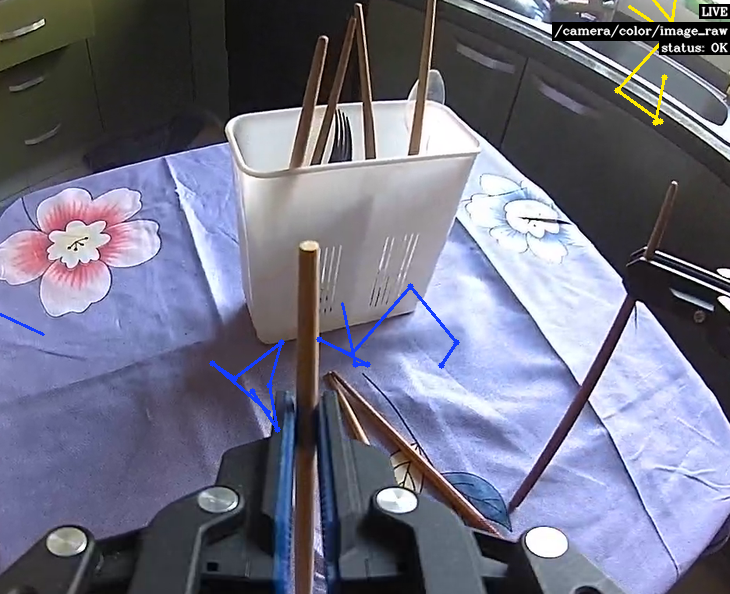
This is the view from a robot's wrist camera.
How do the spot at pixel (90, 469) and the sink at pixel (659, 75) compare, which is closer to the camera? spot at pixel (90, 469)
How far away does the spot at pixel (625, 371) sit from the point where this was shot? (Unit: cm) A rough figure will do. 38
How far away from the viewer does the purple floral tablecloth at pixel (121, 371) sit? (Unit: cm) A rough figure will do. 31
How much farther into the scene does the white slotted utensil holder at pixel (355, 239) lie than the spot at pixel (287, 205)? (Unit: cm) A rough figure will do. 4
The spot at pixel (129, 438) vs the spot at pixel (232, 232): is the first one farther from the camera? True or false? false
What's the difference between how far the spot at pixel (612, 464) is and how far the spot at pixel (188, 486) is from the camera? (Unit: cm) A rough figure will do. 5
